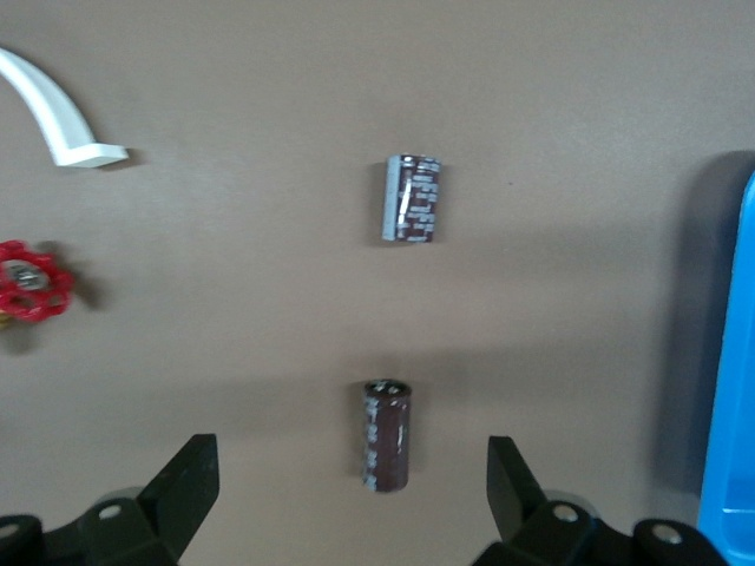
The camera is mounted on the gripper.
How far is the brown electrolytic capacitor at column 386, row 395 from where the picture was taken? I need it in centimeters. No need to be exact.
27 cm

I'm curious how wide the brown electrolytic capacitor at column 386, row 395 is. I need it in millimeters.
24 mm

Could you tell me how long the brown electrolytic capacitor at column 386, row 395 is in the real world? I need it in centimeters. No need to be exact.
7 cm

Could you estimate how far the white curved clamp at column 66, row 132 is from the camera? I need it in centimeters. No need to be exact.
25 cm

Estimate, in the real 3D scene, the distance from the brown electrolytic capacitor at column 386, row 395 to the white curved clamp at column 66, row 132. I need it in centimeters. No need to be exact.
23 cm

